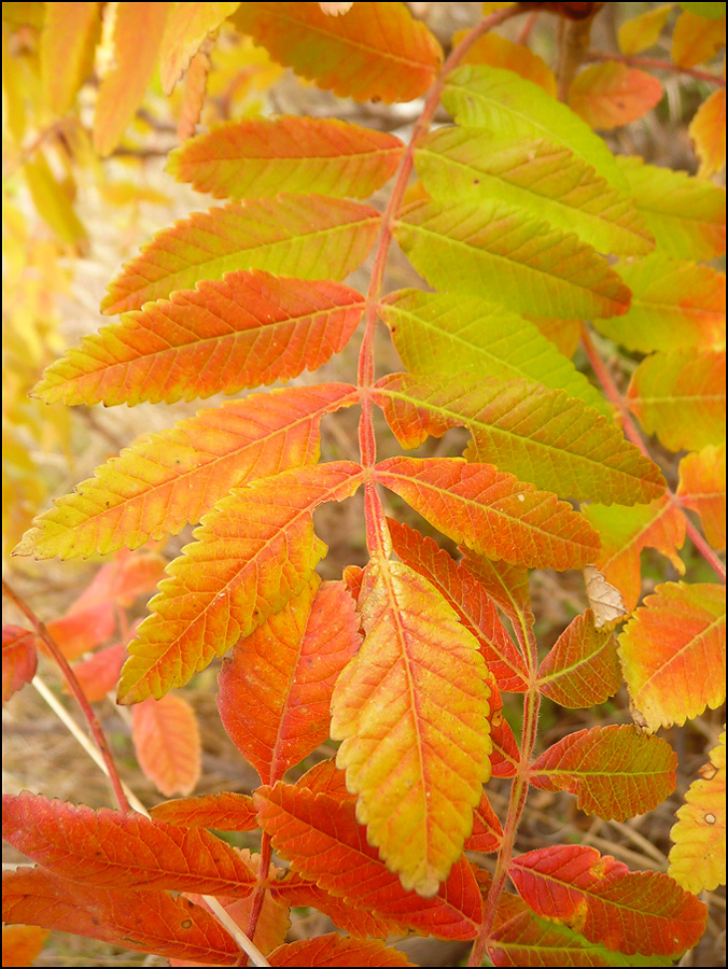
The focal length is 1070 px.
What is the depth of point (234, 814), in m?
0.174
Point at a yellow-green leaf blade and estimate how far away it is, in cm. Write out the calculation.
Location: (185, 471)
Edges: (17, 551), (353, 390)
Apparent span = √((353 − 17)² + (551 − 390)²) = 373 px
True span ≈ 5.9 cm
Distance from the camera = focal length × true span / apparent span = 1070 × 5.9 / 373 = 16.9 cm
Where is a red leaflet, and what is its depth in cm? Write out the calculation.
Location: (361, 864)
Edges: (255, 801), (475, 930)
Apparent span = √((475 − 255)² + (930 − 801)²) = 255 px
True span ≈ 3.8 cm
Distance from the camera = focal length × true span / apparent span = 1070 × 3.8 / 255 = 15.9 cm
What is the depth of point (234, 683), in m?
0.169
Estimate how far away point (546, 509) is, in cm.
16.7
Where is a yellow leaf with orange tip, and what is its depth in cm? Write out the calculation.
Location: (413, 727)
Edges: (400, 562), (422, 895)
Apparent span = √((422 − 400)² + (895 − 562)²) = 334 px
True span ≈ 4.6 cm
Distance from the camera = focal length × true span / apparent span = 1070 × 4.6 / 334 = 14.7 cm
